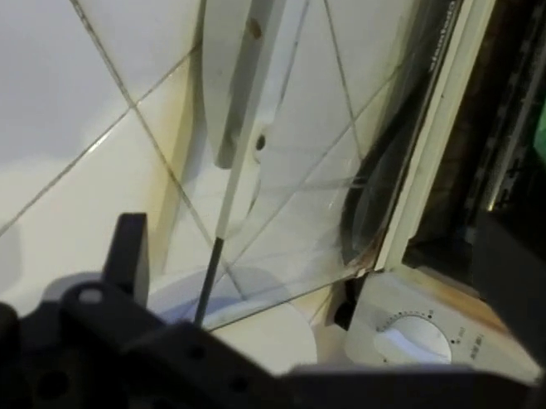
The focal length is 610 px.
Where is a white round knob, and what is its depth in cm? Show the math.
Pixel: (410, 344)
Endpoints: (373, 340), (447, 340)
Apparent size = 447 - 373 = 74 px
Real size ≈ 4.0 cm
Depth = focal length · real size / apparent size = 610 · 4.0 / 74 = 33.0 cm
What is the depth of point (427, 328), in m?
0.345
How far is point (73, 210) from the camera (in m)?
0.217
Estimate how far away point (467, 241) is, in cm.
40.9
